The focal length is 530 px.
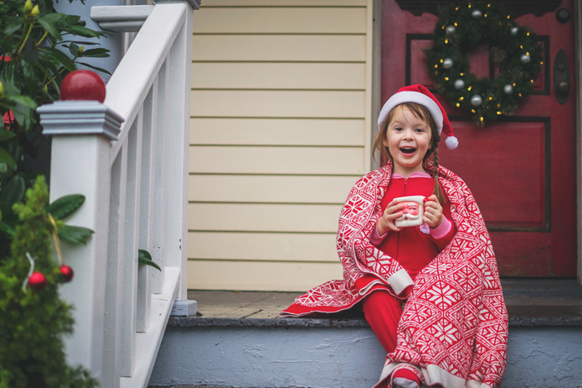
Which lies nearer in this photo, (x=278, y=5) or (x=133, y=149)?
(x=133, y=149)

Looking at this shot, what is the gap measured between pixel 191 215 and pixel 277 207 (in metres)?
0.52

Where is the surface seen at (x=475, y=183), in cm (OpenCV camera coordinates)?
(109, -6, 314)

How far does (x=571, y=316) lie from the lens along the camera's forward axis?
1.82m

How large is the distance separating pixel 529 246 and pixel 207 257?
190 cm

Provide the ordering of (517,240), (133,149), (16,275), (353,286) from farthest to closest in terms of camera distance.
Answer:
(517,240) → (353,286) → (133,149) → (16,275)

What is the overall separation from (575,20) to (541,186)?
1000 mm

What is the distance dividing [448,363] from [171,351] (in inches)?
34.7

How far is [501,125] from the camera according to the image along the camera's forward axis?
312cm

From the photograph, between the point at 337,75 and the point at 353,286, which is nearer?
the point at 353,286

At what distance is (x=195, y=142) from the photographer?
3203 millimetres

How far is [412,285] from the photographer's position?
68.2 inches

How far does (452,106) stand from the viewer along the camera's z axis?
3.13 meters

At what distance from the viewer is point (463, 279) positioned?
1.69 meters

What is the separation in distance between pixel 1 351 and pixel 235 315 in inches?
36.4

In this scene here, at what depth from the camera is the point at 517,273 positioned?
3085mm

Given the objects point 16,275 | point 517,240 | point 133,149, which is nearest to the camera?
point 16,275

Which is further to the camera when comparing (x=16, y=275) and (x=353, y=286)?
(x=353, y=286)

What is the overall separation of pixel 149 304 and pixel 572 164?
260cm

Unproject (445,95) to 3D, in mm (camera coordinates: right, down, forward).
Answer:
(900, -576, 3091)

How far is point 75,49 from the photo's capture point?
184 centimetres

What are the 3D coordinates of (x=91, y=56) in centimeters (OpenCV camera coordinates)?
(-68, -47, 183)

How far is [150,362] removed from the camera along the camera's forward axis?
1.60 meters
